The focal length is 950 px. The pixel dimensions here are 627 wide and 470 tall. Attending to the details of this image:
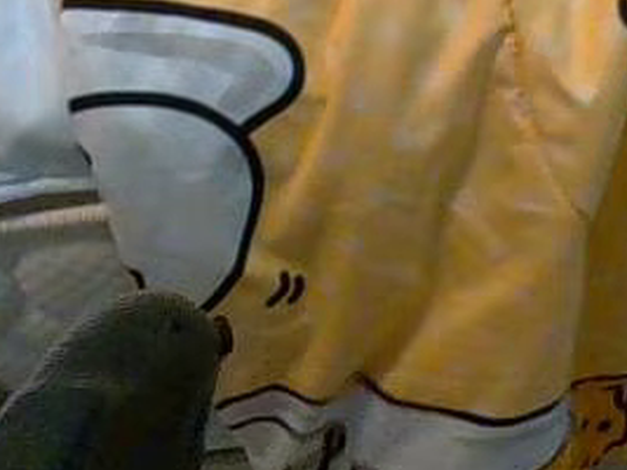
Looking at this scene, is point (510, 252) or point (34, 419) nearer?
point (34, 419)

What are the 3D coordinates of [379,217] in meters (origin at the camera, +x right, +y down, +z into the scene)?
(0.029, -0.008, 0.424)

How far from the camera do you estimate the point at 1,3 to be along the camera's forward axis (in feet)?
1.444

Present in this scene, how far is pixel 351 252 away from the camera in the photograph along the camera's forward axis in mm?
436

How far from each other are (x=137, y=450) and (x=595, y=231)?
370 millimetres

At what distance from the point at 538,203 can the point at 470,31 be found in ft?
0.251

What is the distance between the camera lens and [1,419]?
0.076 m

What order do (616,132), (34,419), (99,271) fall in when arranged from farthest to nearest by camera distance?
1. (99,271)
2. (616,132)
3. (34,419)

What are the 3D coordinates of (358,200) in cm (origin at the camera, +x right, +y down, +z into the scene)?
(2.0, -1.5, 42.1)

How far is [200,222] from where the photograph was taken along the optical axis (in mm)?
443

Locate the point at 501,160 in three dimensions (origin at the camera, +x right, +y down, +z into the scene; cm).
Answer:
(8.0, -3.1, 40.0)

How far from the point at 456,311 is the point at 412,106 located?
103 mm

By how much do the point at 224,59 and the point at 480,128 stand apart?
110 mm

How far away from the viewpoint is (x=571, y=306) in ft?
1.370

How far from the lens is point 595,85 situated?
373mm

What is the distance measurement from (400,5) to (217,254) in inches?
5.63

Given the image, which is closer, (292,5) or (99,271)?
(292,5)

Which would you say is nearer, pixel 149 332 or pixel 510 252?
pixel 149 332

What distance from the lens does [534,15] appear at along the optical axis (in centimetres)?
38.3

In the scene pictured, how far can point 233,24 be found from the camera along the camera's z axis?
1.323ft

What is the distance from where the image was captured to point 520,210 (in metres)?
0.401

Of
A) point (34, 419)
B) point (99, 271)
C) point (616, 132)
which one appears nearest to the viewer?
point (34, 419)
